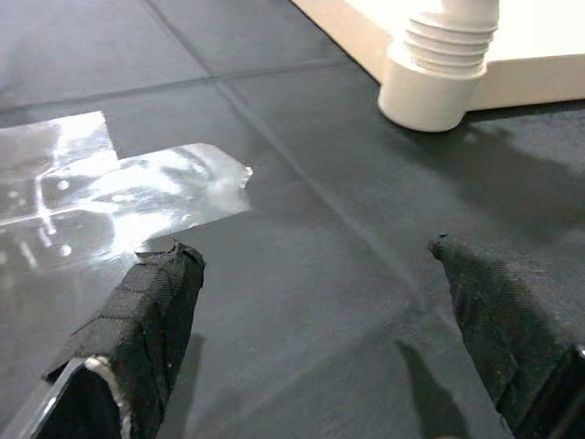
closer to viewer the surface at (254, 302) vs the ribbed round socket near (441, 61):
The surface at (254, 302).
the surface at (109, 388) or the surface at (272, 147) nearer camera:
The surface at (109, 388).
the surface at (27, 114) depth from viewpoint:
22.7 cm.
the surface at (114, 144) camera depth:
21.4 cm.
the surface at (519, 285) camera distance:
7.2 cm.
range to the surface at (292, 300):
15.6 cm.
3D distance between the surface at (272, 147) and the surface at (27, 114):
14.7 cm.
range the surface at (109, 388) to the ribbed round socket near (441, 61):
20.7 cm.
